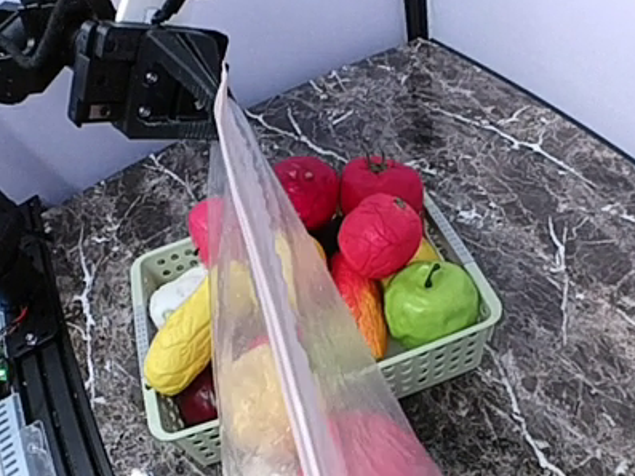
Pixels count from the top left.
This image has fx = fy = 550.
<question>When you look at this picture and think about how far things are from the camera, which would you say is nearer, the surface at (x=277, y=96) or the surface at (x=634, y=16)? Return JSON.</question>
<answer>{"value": "surface at (x=634, y=16)"}</answer>
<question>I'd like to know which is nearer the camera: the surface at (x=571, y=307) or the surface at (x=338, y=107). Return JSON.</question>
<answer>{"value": "surface at (x=571, y=307)"}</answer>
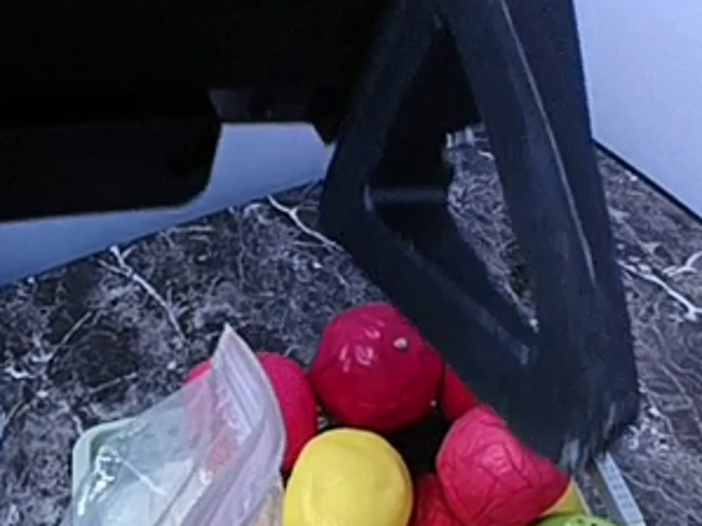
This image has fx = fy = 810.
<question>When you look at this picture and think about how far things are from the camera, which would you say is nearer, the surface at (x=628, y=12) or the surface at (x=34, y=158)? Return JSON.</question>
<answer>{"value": "surface at (x=34, y=158)"}</answer>
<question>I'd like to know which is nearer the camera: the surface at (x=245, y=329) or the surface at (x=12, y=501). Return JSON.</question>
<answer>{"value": "surface at (x=12, y=501)"}</answer>
